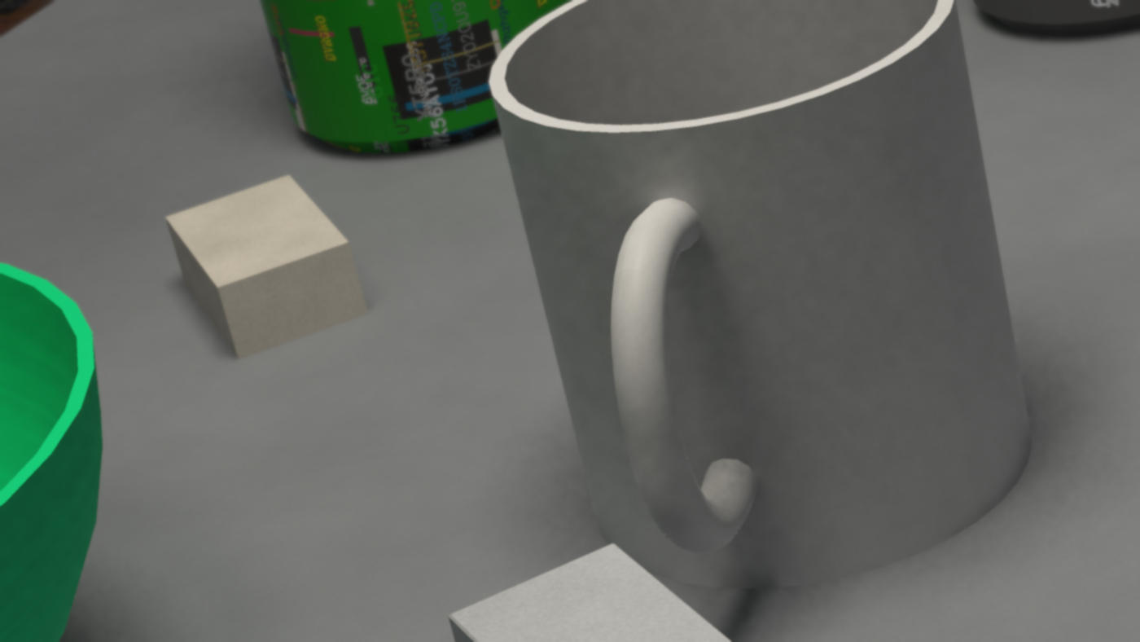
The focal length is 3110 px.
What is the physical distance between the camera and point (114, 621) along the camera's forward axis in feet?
2.07

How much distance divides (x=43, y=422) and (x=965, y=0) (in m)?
0.33

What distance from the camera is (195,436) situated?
700mm

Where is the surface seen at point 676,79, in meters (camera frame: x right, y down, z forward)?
(0.022, -0.049, 0.631)

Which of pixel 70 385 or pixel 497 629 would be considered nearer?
pixel 497 629

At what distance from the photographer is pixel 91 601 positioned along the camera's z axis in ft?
2.10

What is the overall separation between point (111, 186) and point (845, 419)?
336 millimetres

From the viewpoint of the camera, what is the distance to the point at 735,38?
0.63 m

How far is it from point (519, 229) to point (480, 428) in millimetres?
104

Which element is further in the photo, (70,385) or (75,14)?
(75,14)

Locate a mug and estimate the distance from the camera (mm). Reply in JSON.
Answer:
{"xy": [768, 279], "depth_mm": 558}

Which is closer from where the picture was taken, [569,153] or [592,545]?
[569,153]

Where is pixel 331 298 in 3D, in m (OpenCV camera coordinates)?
(-0.056, -0.005, 0.735)

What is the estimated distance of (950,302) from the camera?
1.888ft

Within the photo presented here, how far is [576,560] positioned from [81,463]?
8.9cm

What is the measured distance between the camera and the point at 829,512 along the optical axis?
1.898 feet

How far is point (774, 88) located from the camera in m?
0.63

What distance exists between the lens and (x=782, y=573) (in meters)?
0.58
